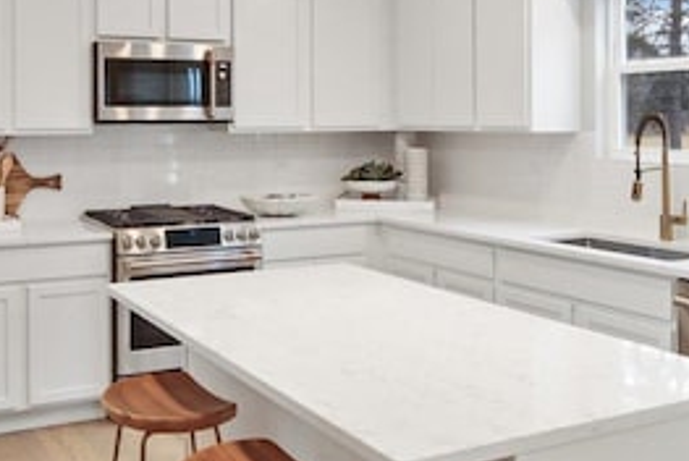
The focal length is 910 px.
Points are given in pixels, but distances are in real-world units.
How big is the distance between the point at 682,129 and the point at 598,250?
66 cm

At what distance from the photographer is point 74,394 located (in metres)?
4.21

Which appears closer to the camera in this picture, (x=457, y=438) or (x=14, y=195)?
(x=457, y=438)

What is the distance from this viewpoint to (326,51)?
16.6 feet

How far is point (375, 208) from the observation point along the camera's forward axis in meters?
5.03

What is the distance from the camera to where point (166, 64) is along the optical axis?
14.9ft

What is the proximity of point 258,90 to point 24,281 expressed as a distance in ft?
5.27

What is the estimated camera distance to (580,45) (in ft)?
14.7

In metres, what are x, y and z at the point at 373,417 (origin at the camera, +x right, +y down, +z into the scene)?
(0.05, 0.33, 1.64)

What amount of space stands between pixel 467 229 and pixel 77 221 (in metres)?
1.99

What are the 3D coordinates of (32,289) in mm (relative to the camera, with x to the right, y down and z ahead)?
(-1418, 264, 4064)

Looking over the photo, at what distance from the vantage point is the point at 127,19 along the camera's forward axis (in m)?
4.45

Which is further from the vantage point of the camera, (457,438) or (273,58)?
(273,58)

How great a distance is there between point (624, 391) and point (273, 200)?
323cm

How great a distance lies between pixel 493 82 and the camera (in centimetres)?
454

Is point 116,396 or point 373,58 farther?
point 373,58

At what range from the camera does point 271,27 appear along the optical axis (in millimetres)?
4866

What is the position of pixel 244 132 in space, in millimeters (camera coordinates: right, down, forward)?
(-552, -543, 4935)

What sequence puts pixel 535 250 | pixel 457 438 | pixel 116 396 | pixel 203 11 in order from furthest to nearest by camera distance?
1. pixel 203 11
2. pixel 535 250
3. pixel 116 396
4. pixel 457 438

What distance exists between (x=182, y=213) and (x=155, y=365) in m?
0.78

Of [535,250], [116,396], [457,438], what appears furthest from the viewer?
[535,250]

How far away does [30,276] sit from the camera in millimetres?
4055

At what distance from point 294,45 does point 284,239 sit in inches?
43.4
